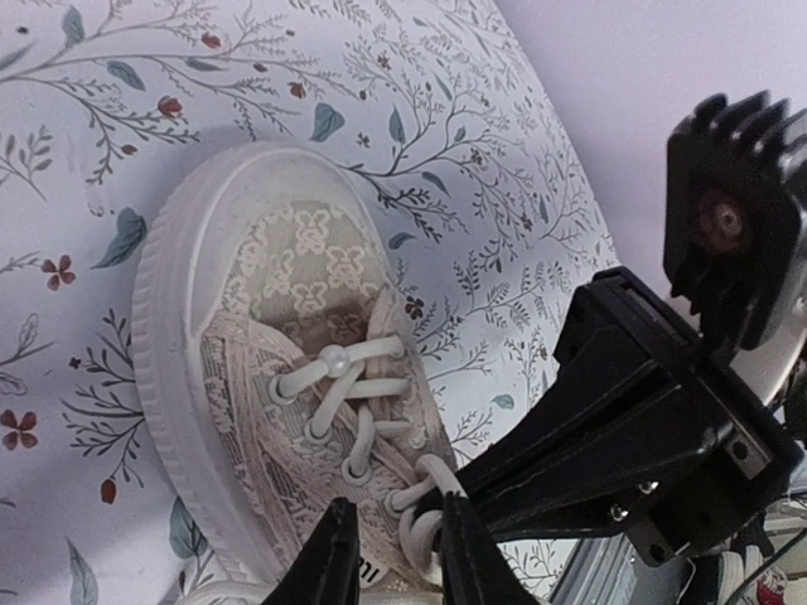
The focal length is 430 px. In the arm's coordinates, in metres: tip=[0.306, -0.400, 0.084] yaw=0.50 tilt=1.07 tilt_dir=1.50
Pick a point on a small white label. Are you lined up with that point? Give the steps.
Small white label: pixel (373, 570)
Spot straight below the gripper: (256, 489)
Offset right in the image ≈ 0.005 m
Offset up in the image ≈ -0.018 m
Image right, in the arm's axes = (cos(yaw), sin(yaw)) = (cos(0.50), sin(0.50)) = (0.878, 0.479)
Image up, in the arm's axes = (-sin(yaw), cos(yaw)) = (-0.479, 0.878)
Move = offset right · image right + offset up · image up = 0.005 · (0.878, 0.479) + (-0.018) · (-0.479, 0.878) = (0.013, -0.013) m
New position = tip + move = (0.306, -0.400) + (0.013, -0.013) = (0.319, -0.413) m
Distance to move = √(0.013² + (-0.013)²) = 0.018 m
Lined up (within 0.02 m)? 0.018 < 0.02, so yes
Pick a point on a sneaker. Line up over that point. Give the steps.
Sneaker: pixel (284, 390)
Spot straight below the gripper: (256, 489)
Offset right in the image ≈ -0.017 m, ignoring height (the point only appears right of the landing spot because of the viewpoint)
Offset up in the image ≈ 0.032 m
Image right, in the arm's axes = (cos(yaw), sin(yaw)) = (cos(0.50), sin(0.50)) = (0.878, 0.479)
Image up, in the arm's axes = (-sin(yaw), cos(yaw)) = (-0.479, 0.878)
Move = offset right · image right + offset up · image up = -0.017 · (0.878, 0.479) + 0.032 · (-0.479, 0.878) = (-0.030, 0.020) m
New position = tip + move = (0.306, -0.400) + (-0.030, 0.020) = (0.276, -0.380) m
Distance to move = √((-0.030)² + 0.020²) = 0.036 m
Already lined up (within 0.02 m)? 0.036 ≥ 0.02, so no
